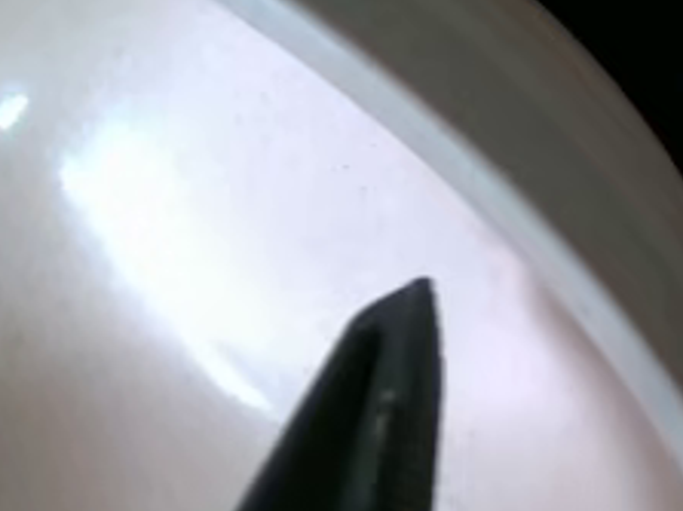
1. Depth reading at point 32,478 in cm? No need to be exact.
Approximately 18 centimeters.
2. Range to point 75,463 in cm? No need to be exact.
Approximately 18 centimeters.
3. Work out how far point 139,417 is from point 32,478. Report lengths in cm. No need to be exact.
Approximately 2 centimeters.
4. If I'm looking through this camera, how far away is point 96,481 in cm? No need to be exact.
Approximately 18 centimeters.
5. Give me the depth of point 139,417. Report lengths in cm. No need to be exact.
Approximately 18 centimeters.
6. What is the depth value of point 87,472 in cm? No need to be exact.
Approximately 18 centimeters.
